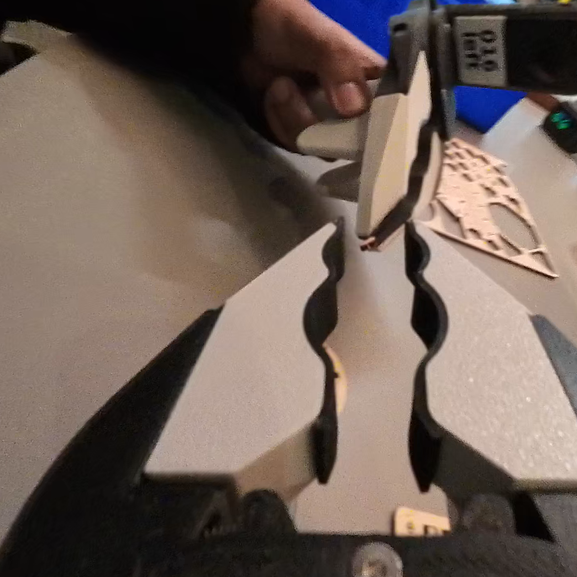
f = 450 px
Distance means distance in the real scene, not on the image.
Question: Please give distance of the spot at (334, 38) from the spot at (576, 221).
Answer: Roughly 40.8 cm

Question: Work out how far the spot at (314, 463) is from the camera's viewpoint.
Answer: Roughly 7.5 cm

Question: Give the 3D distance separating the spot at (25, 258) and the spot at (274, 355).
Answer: Roughly 15.1 cm

